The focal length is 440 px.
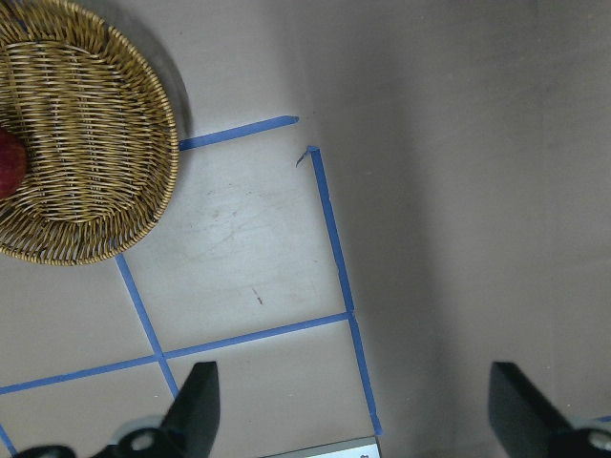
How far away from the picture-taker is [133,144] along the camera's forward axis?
439mm

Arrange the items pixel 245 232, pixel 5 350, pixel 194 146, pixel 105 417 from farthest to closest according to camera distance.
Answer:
1. pixel 105 417
2. pixel 5 350
3. pixel 245 232
4. pixel 194 146

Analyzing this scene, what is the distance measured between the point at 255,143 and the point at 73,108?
17.6 centimetres

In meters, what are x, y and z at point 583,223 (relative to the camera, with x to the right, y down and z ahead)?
(0.308, -0.005, 0.495)

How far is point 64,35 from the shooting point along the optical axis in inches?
15.72

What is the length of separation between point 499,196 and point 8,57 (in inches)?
19.96

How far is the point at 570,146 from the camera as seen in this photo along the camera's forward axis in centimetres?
46.5

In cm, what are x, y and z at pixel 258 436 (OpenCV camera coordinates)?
(-6.7, 27.2, 57.5)

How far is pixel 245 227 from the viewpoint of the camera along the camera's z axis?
0.48 metres

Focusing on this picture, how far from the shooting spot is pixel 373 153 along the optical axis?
1.502 feet

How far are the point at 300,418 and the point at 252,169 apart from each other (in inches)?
12.93

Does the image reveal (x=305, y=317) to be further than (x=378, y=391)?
No

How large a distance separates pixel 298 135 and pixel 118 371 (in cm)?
35.5

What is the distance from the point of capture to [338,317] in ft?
1.71

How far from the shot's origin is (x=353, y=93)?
43.7cm

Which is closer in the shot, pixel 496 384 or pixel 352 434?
pixel 496 384

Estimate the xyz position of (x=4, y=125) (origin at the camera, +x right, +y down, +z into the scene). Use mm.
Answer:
(-298, -100, 428)

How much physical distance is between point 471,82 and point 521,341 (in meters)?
0.32

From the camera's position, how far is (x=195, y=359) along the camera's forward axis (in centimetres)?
53.1

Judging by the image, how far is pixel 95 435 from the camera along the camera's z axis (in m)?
0.56

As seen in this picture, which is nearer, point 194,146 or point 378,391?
point 194,146

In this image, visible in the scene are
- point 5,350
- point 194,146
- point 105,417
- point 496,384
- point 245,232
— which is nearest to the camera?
point 496,384

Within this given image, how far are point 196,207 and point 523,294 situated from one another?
39.0 centimetres
